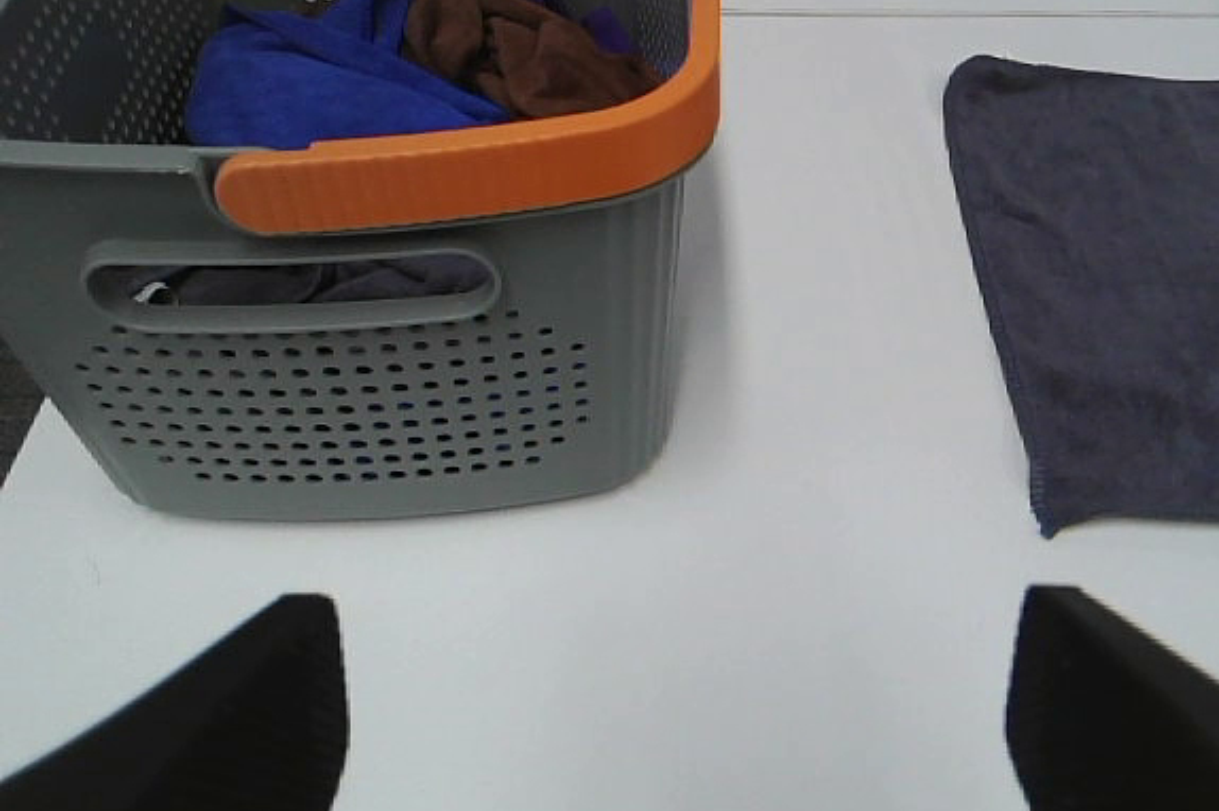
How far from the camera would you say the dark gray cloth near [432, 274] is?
Around 0.412 m

